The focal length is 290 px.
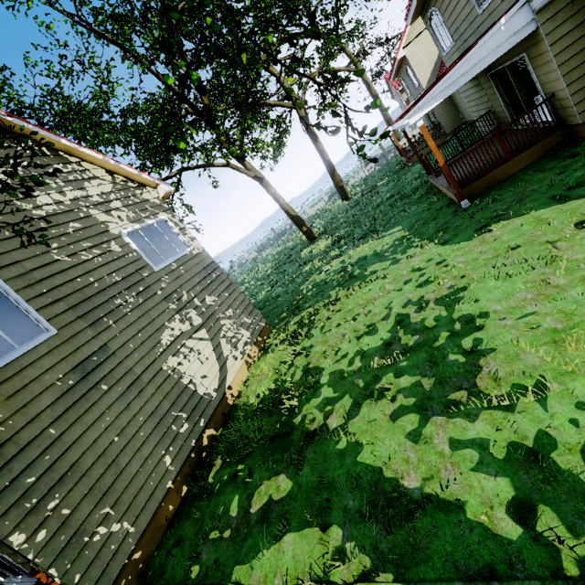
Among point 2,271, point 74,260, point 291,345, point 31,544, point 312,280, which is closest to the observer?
point 31,544

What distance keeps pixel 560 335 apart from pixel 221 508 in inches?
223

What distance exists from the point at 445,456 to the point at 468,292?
3.17 m

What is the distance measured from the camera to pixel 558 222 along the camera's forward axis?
5.37 meters

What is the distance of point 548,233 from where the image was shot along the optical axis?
5285 mm

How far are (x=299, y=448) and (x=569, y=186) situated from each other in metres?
7.48

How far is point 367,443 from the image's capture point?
4043 millimetres

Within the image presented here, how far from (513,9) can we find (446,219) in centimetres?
480

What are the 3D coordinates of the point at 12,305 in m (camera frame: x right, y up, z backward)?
(-5.16, -0.24, -5.39)

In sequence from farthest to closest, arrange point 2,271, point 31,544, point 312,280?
point 312,280 > point 2,271 > point 31,544

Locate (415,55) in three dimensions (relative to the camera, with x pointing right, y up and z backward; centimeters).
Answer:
(789, 1523, -1878)

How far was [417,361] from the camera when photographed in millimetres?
4816

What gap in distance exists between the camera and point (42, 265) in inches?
239

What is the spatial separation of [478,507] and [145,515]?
558 cm

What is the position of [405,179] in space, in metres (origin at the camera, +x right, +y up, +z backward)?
(7.21, 7.21, -18.67)

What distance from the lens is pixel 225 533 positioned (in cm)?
450

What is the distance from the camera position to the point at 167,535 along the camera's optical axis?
5.30 m

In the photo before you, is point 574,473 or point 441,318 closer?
point 574,473

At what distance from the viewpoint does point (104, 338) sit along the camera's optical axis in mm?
6320

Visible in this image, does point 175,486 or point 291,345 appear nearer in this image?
point 175,486

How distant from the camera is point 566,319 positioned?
12.2 feet

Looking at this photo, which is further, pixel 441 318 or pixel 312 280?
pixel 312 280

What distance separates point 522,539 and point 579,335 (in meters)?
2.38
